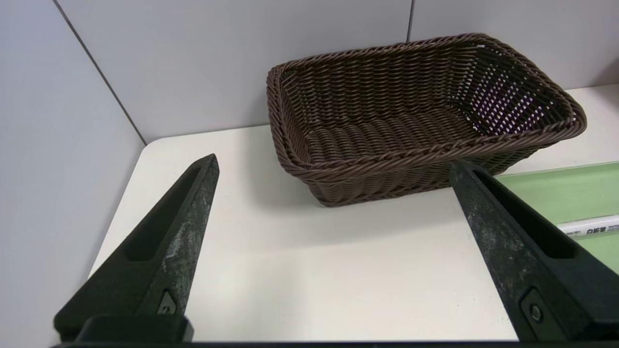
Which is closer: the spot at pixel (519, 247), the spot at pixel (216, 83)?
spot at pixel (519, 247)
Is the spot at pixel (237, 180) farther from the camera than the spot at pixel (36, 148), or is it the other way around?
spot at pixel (237, 180)
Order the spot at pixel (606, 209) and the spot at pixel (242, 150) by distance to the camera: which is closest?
spot at pixel (606, 209)
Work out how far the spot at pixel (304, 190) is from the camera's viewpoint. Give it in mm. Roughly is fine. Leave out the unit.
387
